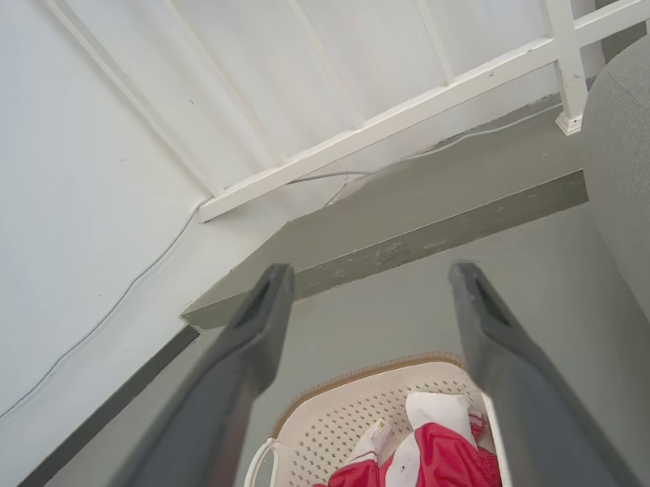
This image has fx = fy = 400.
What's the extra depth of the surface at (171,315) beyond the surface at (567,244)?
40.6 cm.
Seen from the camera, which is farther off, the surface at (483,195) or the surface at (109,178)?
The surface at (109,178).
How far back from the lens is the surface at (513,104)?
92.7 cm.
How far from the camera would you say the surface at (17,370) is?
89.8 cm.
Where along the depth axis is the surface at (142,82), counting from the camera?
86.8 cm.
